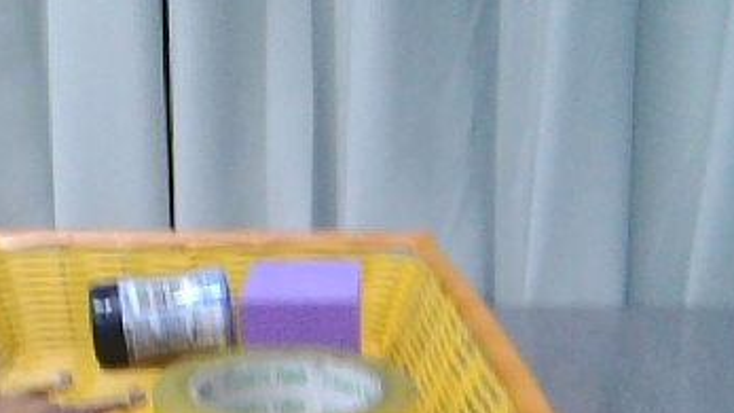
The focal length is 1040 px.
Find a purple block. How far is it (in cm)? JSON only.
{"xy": [299, 303], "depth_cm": 52.0}
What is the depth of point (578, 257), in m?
0.773
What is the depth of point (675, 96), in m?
0.745
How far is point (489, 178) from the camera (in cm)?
77.5
